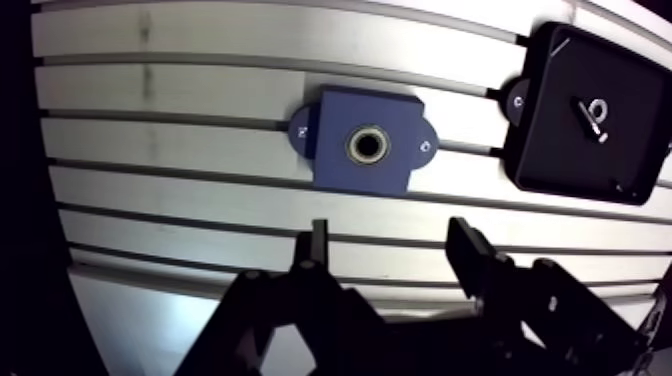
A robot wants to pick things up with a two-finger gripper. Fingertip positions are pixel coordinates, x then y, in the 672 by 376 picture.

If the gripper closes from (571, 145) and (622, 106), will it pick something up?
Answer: Yes

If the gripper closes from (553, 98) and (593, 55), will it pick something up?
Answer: No

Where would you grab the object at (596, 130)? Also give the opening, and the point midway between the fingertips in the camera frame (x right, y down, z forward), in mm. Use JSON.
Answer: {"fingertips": [[573, 129], [611, 92]], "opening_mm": 56, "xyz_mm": [248, -74, 281]}

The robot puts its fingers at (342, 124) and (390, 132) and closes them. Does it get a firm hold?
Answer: No

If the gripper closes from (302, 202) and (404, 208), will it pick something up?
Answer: No

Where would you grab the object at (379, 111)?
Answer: [[307, 130], [420, 144]]

